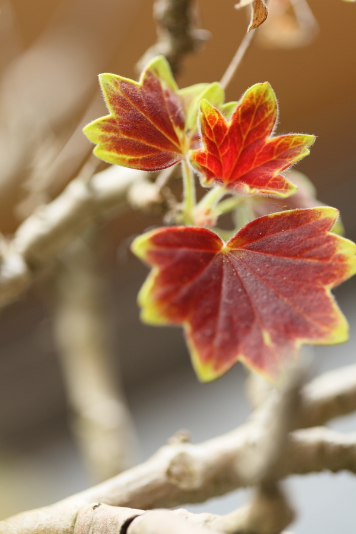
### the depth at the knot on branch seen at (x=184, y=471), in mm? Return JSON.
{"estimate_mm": 145}

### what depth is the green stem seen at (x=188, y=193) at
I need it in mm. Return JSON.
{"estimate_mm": 137}

